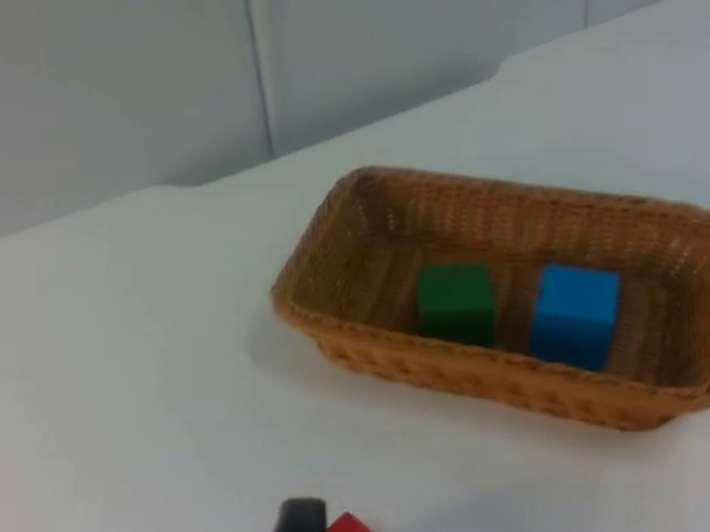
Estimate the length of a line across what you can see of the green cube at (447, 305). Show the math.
True size ≈ 5.0 cm
Edges: (418, 305), (494, 305)
Size in pixels = 494 − 418 = 76 px
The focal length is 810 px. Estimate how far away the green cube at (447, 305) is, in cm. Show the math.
Depth = focal length × true size ÷ size in pixels = 810 × 5.0 ÷ 76 = 53.3 cm
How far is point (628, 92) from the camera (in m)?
0.829
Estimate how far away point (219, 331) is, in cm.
64.0
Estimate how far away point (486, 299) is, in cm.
54.1
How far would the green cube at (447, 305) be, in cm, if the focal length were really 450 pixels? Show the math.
Depth = focal length × true size ÷ size in pixels = 450 × 5.0 ÷ 76 = 29.6 cm
